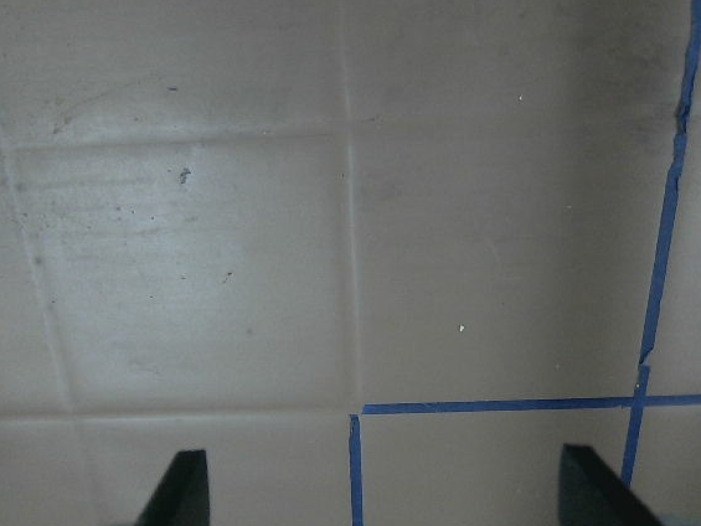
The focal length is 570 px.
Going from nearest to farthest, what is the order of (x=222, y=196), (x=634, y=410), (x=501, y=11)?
(x=501, y=11), (x=222, y=196), (x=634, y=410)

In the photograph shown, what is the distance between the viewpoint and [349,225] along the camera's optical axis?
43.4 centimetres

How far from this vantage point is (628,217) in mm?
430

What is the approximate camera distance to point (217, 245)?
443mm

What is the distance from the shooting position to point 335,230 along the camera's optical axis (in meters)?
0.436

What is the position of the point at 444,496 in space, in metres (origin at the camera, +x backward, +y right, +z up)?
(-0.526, 0.085, -0.212)

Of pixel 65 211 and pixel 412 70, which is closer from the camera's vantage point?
pixel 412 70

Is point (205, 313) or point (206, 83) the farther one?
point (205, 313)

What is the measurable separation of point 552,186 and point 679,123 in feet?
0.312

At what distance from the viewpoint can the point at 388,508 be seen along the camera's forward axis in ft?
1.747

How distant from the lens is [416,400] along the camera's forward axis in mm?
488

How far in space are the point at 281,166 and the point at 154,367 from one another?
207mm

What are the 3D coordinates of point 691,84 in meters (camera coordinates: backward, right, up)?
(-0.395, 0.235, 0.123)

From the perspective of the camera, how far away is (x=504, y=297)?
0.453 metres

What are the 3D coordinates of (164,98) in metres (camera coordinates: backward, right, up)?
(-0.402, -0.132, 0.117)

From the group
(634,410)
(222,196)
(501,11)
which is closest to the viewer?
(501,11)

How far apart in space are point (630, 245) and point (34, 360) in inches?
19.37

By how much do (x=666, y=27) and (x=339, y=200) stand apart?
9.82 inches

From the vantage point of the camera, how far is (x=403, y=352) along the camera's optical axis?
0.472 metres

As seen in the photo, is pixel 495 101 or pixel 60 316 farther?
pixel 60 316

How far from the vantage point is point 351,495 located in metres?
0.528

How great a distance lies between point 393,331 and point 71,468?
0.324 metres

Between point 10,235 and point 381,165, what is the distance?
11.54 inches
